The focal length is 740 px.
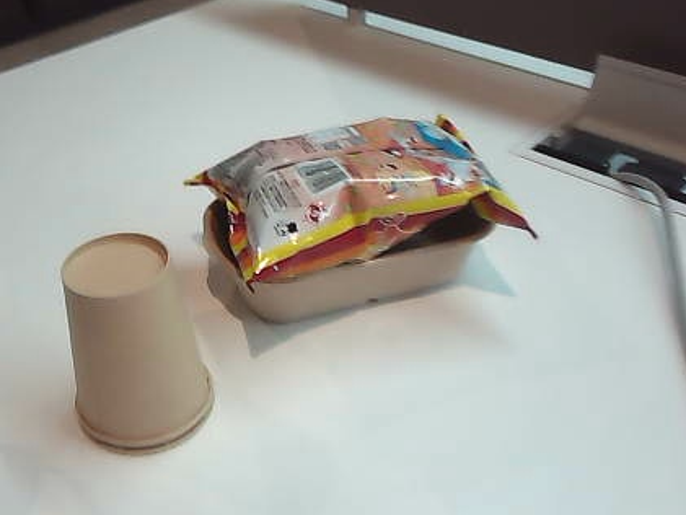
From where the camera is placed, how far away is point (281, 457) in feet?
1.262

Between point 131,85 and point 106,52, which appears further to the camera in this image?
point 106,52

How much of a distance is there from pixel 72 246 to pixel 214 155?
16.2 centimetres

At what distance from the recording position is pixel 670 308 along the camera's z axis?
48.6 centimetres

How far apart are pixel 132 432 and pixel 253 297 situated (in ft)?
0.368

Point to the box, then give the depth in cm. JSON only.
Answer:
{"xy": [380, 282], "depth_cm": 46.5}

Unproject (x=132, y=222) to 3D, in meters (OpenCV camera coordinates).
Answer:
(-0.162, -0.027, 0.561)

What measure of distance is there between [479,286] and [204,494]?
233 millimetres

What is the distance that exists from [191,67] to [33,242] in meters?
0.334

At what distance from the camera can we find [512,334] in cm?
46.4

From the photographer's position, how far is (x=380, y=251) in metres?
0.440

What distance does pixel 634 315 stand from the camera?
1.577 feet

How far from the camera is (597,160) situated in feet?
2.090

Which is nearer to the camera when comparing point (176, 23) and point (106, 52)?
point (106, 52)

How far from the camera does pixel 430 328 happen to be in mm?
468

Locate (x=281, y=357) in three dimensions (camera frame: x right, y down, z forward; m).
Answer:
(-0.037, 0.061, 0.445)

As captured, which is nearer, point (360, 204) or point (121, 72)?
point (360, 204)

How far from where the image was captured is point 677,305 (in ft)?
1.605
